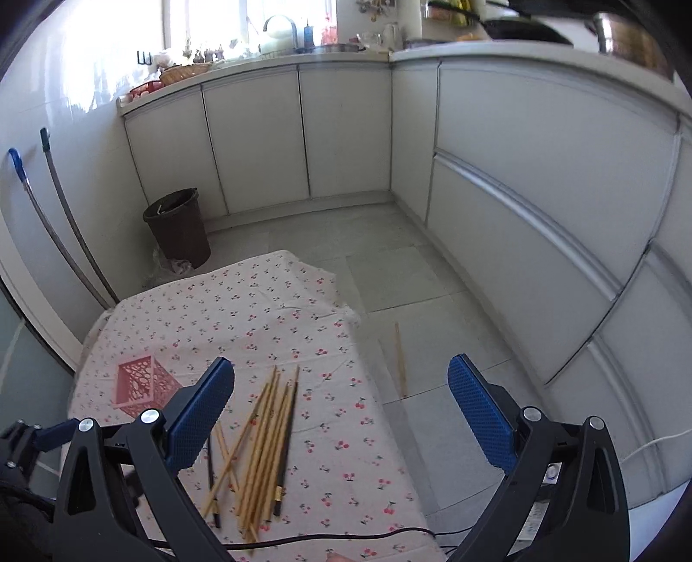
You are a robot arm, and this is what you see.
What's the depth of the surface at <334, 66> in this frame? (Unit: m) 0.823 m.
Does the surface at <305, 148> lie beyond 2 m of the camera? no
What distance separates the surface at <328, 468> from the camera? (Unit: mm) Roughly 277 mm from the viewpoint.
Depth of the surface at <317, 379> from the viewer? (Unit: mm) Depth: 376 mm.
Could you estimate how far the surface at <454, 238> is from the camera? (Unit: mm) I'd say 829 mm.
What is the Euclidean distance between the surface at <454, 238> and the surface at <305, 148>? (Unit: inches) 29.0 in or so.
